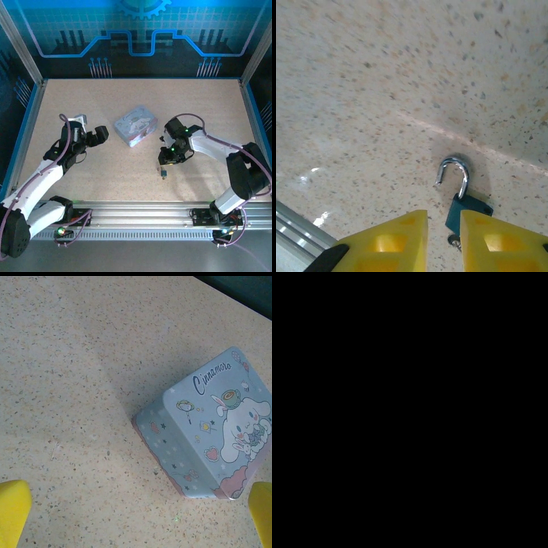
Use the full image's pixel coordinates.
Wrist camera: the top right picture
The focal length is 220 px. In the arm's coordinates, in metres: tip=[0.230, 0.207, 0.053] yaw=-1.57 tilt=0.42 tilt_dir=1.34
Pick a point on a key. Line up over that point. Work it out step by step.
Key: pixel (454, 240)
Where the gripper would land: (471, 175)
Gap right in the image ≈ -0.010 m
Gap up in the image ≈ -0.053 m
Image right, in the arm's axes = (cos(yaw), sin(yaw)) = (cos(-1.57), sin(-1.57)) = (0.001, -1.000)
Image up, in the arm's axes = (-sin(yaw), cos(yaw)) = (1.000, 0.001)
Move = gap right · image right + gap up · image up = -0.010 · (0.001, -1.000) + (-0.053) · (1.000, 0.001) = (-0.053, 0.010) m
New position = tip + move = (0.230, 0.207) + (-0.053, 0.010) = (0.177, 0.217) m
Distance to move = √((-0.053)² + 0.010²) = 0.054 m
Lined up to begin with (within 0.02 m)? 0.054 ≥ 0.02, so no
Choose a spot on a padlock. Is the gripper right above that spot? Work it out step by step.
Padlock: pixel (455, 215)
Where the gripper would land: (471, 175)
Gap right in the image ≈ -0.007 m
Gap up in the image ≈ -0.025 m
Image right, in the arm's axes = (cos(yaw), sin(yaw)) = (cos(-1.57), sin(-1.57)) = (0.001, -1.000)
Image up, in the arm's axes = (-sin(yaw), cos(yaw)) = (1.000, 0.001)
Move = gap right · image right + gap up · image up = -0.007 · (0.001, -1.000) + (-0.025) · (1.000, 0.001) = (-0.025, 0.007) m
New position = tip + move = (0.230, 0.207) + (-0.025, 0.007) = (0.205, 0.214) m
Distance to move = √((-0.025)² + 0.007²) = 0.026 m
Lined up (within 0.02 m)? 0.026 ≥ 0.02, so no
